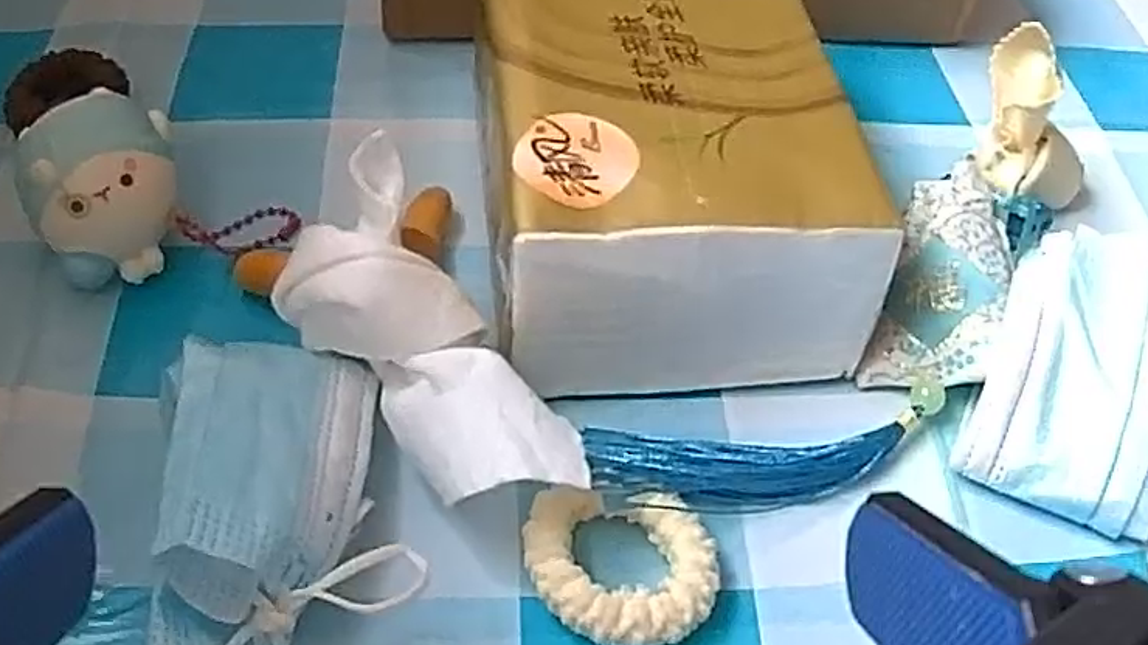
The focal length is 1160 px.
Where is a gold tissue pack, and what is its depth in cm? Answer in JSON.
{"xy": [681, 157], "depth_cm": 27.6}
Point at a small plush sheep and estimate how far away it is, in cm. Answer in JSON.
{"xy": [95, 188], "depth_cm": 30.6}
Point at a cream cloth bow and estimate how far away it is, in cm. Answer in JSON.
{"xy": [1030, 126], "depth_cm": 32.8}
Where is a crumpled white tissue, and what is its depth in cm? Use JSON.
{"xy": [402, 327], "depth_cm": 27.5}
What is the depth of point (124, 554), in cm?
26.7
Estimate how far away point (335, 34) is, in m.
0.418
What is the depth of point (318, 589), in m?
0.243
